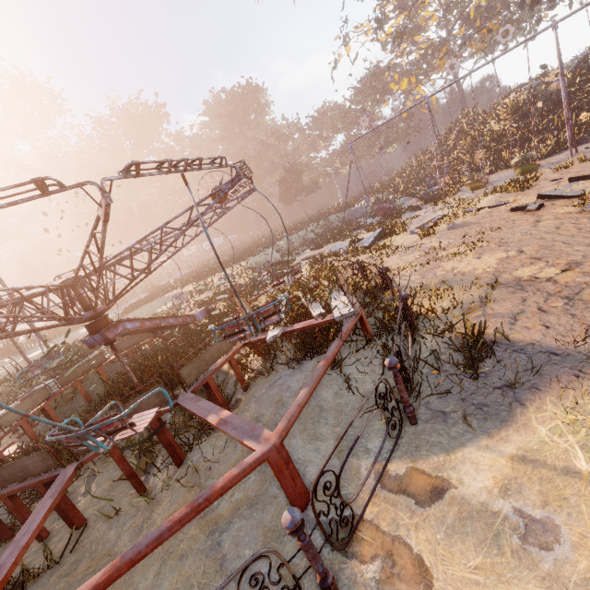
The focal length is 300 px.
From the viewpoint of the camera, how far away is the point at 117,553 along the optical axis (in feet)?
14.0

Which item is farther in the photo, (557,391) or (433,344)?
(433,344)

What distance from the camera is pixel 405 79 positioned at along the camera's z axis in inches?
1153

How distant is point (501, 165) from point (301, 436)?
77.0ft

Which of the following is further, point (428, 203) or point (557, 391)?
point (428, 203)

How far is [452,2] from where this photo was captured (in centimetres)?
3553

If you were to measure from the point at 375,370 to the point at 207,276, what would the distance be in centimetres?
2208

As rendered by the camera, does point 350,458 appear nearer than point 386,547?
No

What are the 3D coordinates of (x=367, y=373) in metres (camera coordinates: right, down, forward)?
(1.14, 1.24, 4.63)

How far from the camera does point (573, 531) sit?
2.25 metres

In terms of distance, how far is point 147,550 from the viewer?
260cm

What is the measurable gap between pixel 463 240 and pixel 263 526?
29.3 ft

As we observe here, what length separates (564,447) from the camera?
2742 mm

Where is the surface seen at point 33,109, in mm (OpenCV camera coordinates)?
(-45598, -32409, 51469)

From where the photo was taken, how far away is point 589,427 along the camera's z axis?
2.78 metres

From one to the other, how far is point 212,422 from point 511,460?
135 inches

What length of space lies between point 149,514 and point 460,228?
41.5ft

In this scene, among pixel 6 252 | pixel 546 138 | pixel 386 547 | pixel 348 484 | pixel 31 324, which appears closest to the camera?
pixel 386 547

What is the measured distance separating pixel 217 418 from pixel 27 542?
7.64 feet

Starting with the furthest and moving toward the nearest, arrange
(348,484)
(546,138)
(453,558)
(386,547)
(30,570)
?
(546,138) → (30,570) → (348,484) → (386,547) → (453,558)

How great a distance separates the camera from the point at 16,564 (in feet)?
10.2

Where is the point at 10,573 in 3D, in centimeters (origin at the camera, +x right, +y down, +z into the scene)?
(-291, 286, 302)

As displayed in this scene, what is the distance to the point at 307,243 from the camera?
84.8 ft
